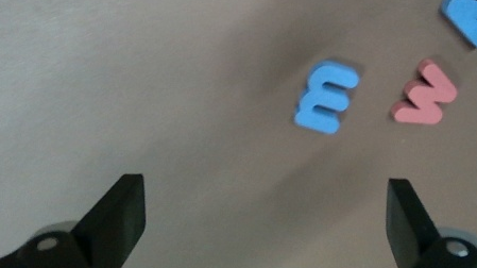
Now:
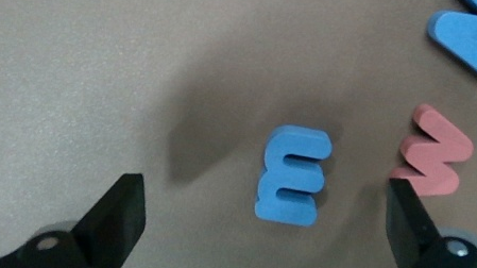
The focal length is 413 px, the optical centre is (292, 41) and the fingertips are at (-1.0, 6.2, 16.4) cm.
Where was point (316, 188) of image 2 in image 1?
[341, 108]
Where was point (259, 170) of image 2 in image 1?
[302, 90]
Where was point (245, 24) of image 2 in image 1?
out of view
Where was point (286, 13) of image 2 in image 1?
out of view
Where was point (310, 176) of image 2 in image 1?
[339, 99]
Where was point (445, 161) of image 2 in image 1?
[435, 101]
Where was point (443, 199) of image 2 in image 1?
[428, 128]
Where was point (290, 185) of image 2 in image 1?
[323, 104]
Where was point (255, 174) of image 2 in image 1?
[299, 91]
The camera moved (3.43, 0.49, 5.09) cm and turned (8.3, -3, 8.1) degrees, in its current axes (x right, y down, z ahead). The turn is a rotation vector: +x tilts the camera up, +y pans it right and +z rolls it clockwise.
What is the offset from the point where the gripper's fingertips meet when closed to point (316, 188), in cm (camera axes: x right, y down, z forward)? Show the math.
In image 1: (341, 108)
Lens distortion: small
Without the rotation = (341, 108) rotated by (-8.3, 3, -8.1) degrees = (379, 162)
Disparity in x = 379 − 316 = 63 px
Pixels from centre = 379 − 292 = 87 px
Depth = (focal length × move right − pixels from centre × move ahead) / disparity = (413 × 3.43 − 87 × 5.09) / 63 = (1416.59 − 442.83) / 63 = 973.76 / 63 = 15.5 cm
Right of the camera = (x − centre x) × depth / focal length = (316 − 292) × 15.5 / 413 = 0.9 cm
Down from the camera = (y − centre y) × depth / focal length = (188 − 41) × 15.5 / 413 = 5.5 cm
From the fingertips = (right, down, depth) − fingertips = (0.9, 5.5, 15.5) − (-1.0, 6.2, 16.4) = (1.9, -0.7, -0.9) cm
Between the fingers? yes
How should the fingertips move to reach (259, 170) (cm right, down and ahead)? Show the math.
In image 1: (302, 90)
Lens distortion: small
Without the rotation = (302, 90) rotated by (-8.3, 3, -8.1) degrees = (336, 149)
Disparity in x = 336 − 259 = 77 px
Pixels from centre = 336 − 292 = 44 px
Depth = (focal length × move right − pixels from centre × move ahead) / disparity = (413 × 3.43 − 44 × 5.09) / 77 = (1416.59 − 223.96) / 77 = 1192.63 / 77 = 15.5 cm
Right of the camera = (x − centre x) × depth / focal length = (259 − 292) × 15.5 / 413 = -1.2 cm
Down from the camera = (y − centre y) × depth / focal length = (170 − 41) × 15.5 / 413 = 4.8 cm
From the fingertips = (right, down, depth) − fingertips = (-1.2, 4.8, 15.5) − (-1.0, 6.2, 16.4) = (-0.2, -1.4, -0.9) cm
Between the fingers? maybe
